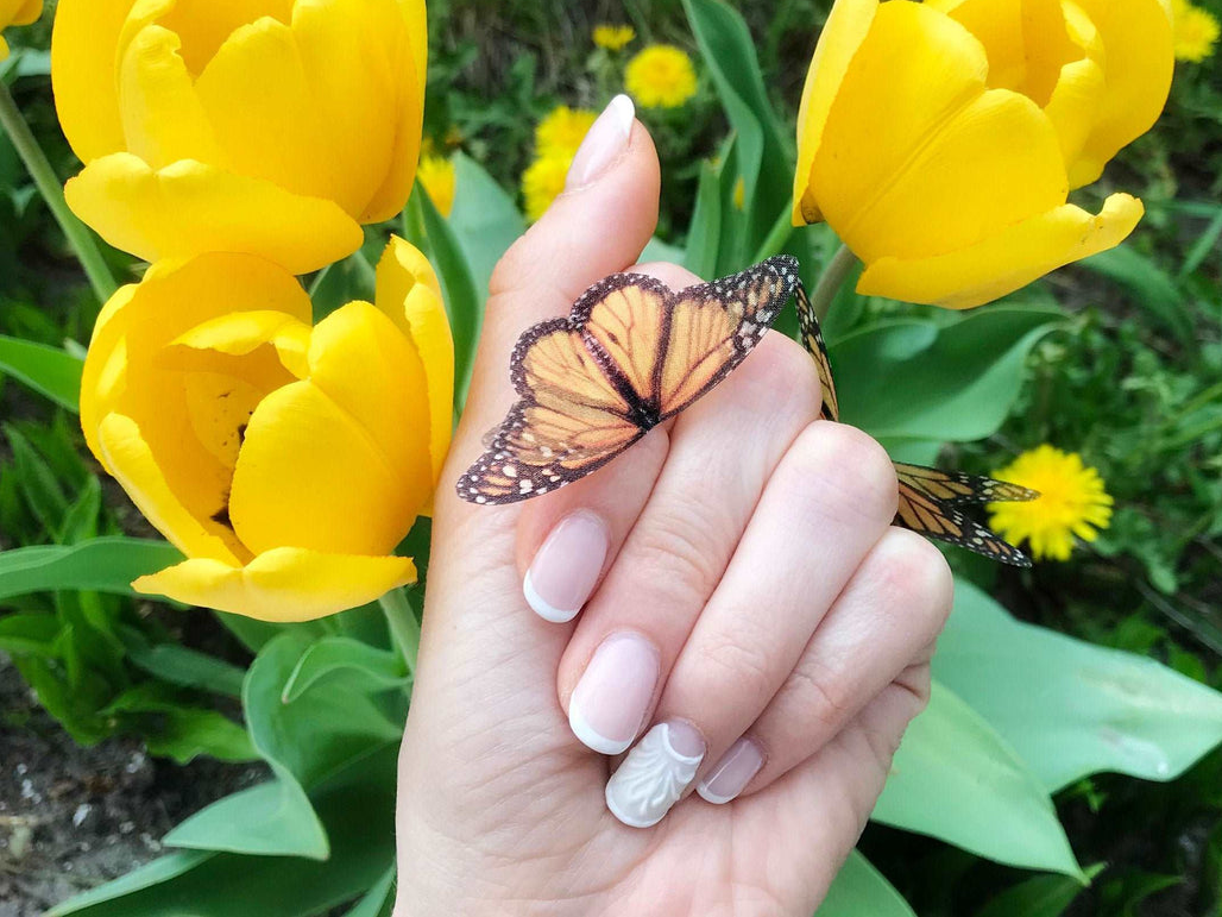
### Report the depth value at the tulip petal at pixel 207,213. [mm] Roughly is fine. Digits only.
220

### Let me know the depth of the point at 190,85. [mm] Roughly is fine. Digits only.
220

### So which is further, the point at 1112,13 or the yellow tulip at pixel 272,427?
point at 1112,13

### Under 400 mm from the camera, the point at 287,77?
yep

